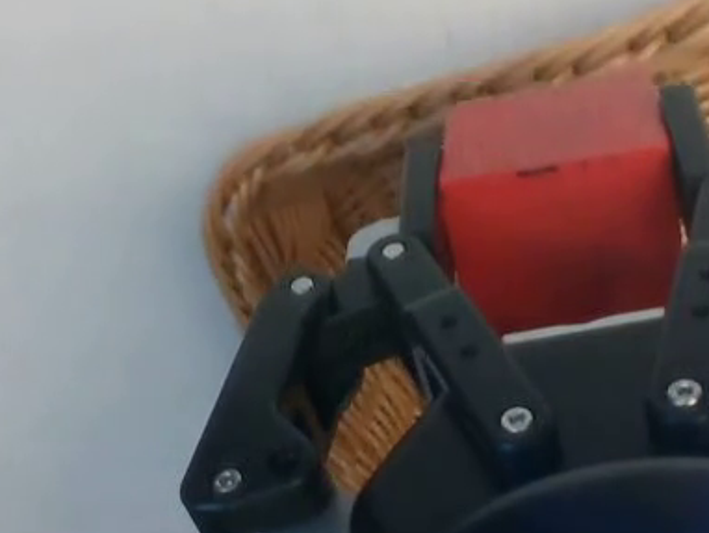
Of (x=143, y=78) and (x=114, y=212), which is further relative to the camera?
(x=114, y=212)

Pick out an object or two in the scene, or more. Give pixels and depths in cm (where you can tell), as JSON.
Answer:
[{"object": "wicker basket", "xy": [305, 201], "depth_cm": 38.0}, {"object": "red block", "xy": [559, 197]}]

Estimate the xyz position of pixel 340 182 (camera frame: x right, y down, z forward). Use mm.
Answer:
(-5, -28, 386)

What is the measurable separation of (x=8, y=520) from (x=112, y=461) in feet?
0.208

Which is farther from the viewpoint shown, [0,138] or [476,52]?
[0,138]

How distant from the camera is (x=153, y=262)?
0.434m

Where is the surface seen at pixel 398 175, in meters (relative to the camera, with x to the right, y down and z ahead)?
(0.015, -0.031, 0.390)

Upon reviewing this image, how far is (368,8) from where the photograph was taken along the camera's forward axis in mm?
379

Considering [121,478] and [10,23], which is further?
[121,478]

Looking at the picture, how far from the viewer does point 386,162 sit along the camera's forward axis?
387mm

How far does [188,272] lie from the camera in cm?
43.5

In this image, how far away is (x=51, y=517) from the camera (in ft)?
1.646

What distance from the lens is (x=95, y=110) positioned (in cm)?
40.9

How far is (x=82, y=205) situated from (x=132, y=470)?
0.124 m

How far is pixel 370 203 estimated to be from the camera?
0.396m

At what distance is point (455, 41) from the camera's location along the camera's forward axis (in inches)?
14.97

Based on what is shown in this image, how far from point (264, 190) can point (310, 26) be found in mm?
68
